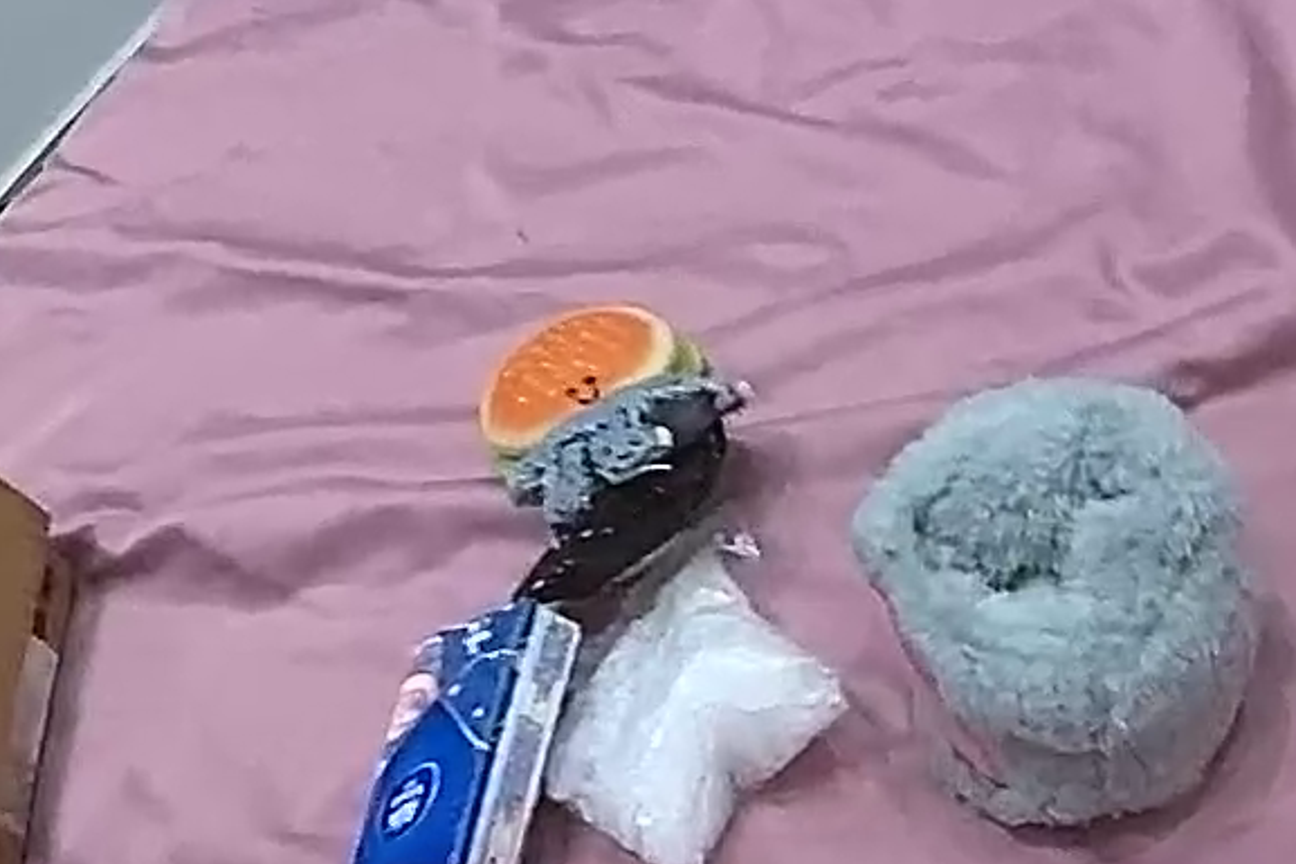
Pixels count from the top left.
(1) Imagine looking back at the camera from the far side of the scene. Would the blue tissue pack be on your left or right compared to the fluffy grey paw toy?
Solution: right
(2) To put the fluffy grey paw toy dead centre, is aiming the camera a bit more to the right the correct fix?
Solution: yes
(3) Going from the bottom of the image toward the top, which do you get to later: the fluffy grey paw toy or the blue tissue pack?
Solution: the fluffy grey paw toy
